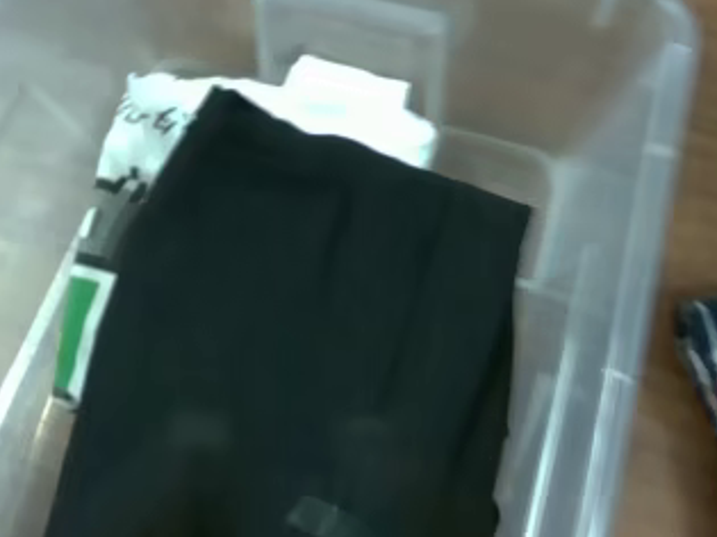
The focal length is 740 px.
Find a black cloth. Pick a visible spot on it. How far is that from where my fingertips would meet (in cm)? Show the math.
Where the fingertips would meet: at (301, 446), depth ≈ 9.5 cm
Black cloth: at (310, 335), depth ≈ 28.5 cm
Forward = object depth − fingertip depth = 28.5 − 9.5 = 19.0 cm
Right of the fingertips ≈ 0.3 cm
Down from the fingertips ≈ 2.7 cm
Straight-line distance = √(forward² + right² + down²) = √(19.0² + 0.3² + 2.7²) = 19.2 cm
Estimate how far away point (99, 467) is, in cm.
28.7
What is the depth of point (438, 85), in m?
0.36
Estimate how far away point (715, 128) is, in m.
0.40
